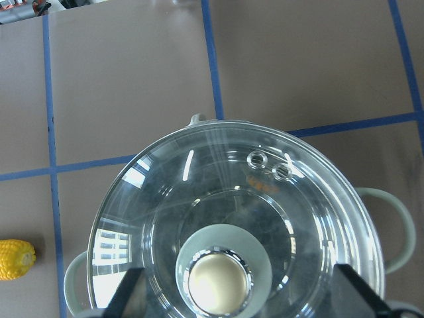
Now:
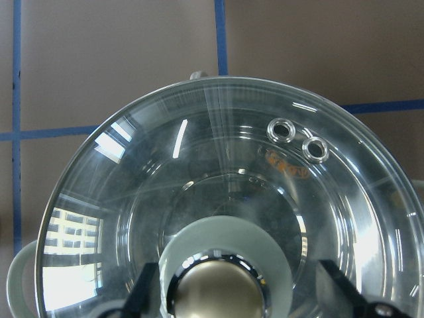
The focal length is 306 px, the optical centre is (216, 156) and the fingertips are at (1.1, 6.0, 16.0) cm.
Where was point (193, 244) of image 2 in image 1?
[199, 244]
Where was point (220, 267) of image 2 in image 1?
[219, 258]
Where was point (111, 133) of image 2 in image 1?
[137, 167]
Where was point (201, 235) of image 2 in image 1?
[205, 238]
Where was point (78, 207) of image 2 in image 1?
[114, 226]
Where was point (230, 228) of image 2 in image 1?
[225, 231]
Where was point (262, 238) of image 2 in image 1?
[247, 238]
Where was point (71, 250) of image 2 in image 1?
[109, 261]
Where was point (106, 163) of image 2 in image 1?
[134, 190]
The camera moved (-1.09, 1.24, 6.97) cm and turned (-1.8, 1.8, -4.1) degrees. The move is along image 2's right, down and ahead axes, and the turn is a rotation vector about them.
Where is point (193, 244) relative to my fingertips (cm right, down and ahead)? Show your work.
Match in image 1: (199, 244)
Lens distortion: small, but the point shifts too little to triangulate reliably
Depth ≈ 14.9 cm
Right of the camera = (x - centre x) × depth / focal length = (193 - 216) × 14.9 / 306 = -1.1 cm
Down from the camera = (y - centre y) × depth / focal length = (244 - 156) × 14.9 / 306 = 4.3 cm
From the fingertips = (right, down, depth) - fingertips = (-1.1, 4.3, 14.9) - (1.1, 6.0, 16.0) = (-2.2, -1.7, -1.1) cm
If I closed now, would that point be between the fingertips? no
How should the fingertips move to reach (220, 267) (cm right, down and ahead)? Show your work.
Match in image 1: (219, 258)
Lens distortion: small
With the camera's turn undone = (219, 258) rotated by (1.8, -1.8, 4.1) degrees = (203, 247)
Shift in y = 247 - 267 = -20 px
Pixels from centre = 247 - 156 = 91 px
Depth = (focal length × move down - pixels from centre × move ahead) / shift = (306 × 1.24 - 91 × 6.97) / (-20) = (379.44 - 634.27) / (-20) = -254.83 / (-20) = 12.7 cm
Right of the camera = (x - centre x) × depth / focal length = (220 - 216) × 12.7 / 306 = 0.2 cm
Down from the camera = (y - centre y) × depth / focal length = (267 - 156) × 12.7 / 306 = 4.6 cm
From the fingertips = (right, down, depth) - fingertips = (0.2, 4.6, 12.7) - (1.1, 6.0, 16.0) = (-0.9, -1.4, -3.3) cm
If I closed now, would that point be between the fingertips? maybe
